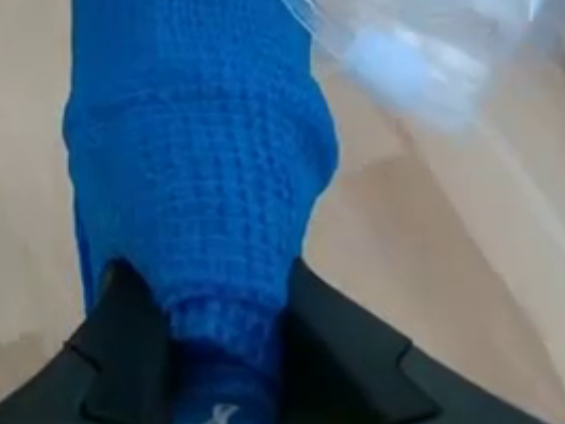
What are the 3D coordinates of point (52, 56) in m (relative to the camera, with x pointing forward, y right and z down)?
(0.279, -0.097, -0.066)

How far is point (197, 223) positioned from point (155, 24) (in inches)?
1.46

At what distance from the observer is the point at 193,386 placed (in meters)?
0.086

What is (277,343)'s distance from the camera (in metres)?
0.090

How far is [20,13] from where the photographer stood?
0.283 metres

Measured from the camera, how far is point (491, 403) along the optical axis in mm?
68

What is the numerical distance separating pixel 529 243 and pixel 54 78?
0.216 m

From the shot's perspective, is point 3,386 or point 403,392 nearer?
point 403,392

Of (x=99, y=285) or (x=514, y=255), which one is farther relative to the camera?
(x=514, y=255)

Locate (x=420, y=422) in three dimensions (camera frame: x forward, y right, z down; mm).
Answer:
(63, 11, 18)

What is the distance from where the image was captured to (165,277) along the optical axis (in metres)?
0.087

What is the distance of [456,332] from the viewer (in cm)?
28.9

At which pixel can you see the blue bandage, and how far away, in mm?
[195, 146], 98 mm

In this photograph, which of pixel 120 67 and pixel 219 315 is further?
pixel 120 67

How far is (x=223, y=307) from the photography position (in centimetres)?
8.6

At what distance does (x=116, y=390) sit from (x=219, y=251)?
0.030 metres

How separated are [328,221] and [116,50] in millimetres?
191

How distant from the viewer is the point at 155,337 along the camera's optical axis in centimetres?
7.5
